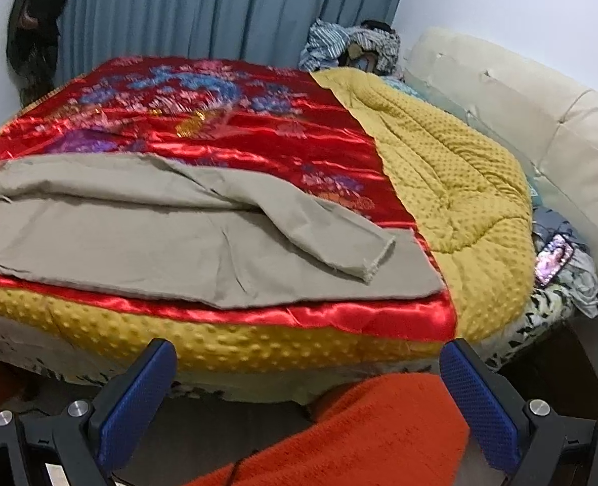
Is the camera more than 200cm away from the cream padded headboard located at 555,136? no
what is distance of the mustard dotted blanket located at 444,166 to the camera 87.2cm
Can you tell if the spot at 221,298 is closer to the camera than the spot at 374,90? yes
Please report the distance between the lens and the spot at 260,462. 21.8cm
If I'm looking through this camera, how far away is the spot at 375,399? 27.3cm
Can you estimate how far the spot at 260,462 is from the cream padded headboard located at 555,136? 128.7cm
